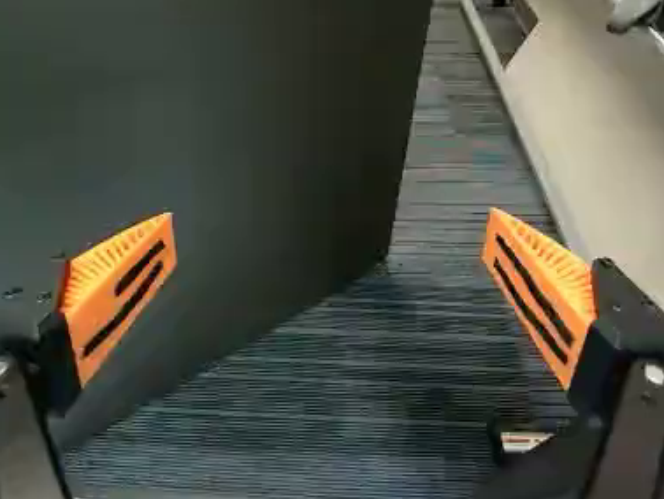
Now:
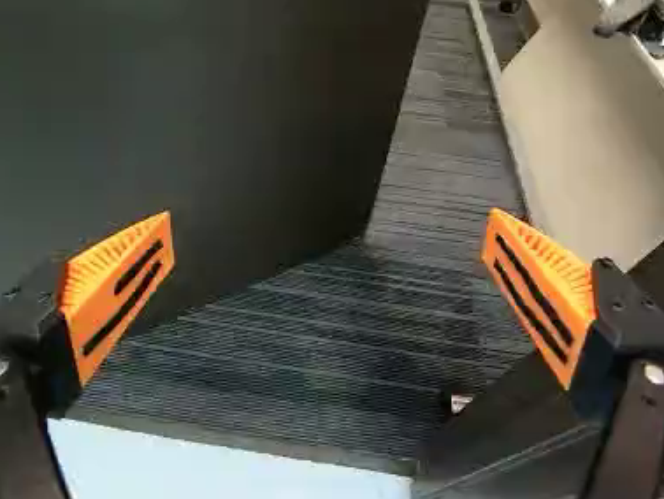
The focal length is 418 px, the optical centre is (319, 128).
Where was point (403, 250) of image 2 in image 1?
[427, 272]
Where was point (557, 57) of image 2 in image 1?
[562, 51]
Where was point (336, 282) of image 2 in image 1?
[362, 315]
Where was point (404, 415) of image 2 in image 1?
[452, 457]
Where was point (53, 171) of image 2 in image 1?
[45, 252]
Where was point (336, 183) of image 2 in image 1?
[350, 215]
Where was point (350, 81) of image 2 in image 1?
[354, 111]
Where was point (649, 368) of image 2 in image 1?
on the gripper
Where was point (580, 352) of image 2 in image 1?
on the gripper
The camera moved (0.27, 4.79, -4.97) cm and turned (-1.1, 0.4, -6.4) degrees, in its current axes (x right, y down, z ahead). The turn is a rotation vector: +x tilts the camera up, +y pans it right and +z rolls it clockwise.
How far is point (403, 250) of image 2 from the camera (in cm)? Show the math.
Same point in image 1: (427, 272)
Lens distortion: small
Corrected for the turn = (427, 272) rotated by (1.1, -0.4, 6.4) degrees = (407, 274)
Parallax in y = 274 - 250 = 24 px
Pixels from centre = 274 - 128 = 146 px
Depth = (focal length * move down - pixels from centre * move ahead) / parallax = (418 * 4.79 - 146 * (-4.97)) / 24 = (2002.22 - (-725.62)) / 24 = 2727.84 / 24 = 113.7 cm
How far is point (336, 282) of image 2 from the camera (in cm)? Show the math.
Same point in image 1: (362, 315)
Lens distortion: small
Corrected for the turn = (362, 315) rotated by (1.1, -0.4, 6.4) degrees = (338, 309)
Parallax in y = 309 - 282 = 27 px
Pixels from centre = 309 - 128 = 181 px
Depth = (focal length * move down - pixels from centre * move ahead) / parallax = (418 * 4.79 - 181 * (-4.97)) / 27 = (2002.22 - (-899.57)) / 27 = 2901.79 / 27 = 107.5 cm
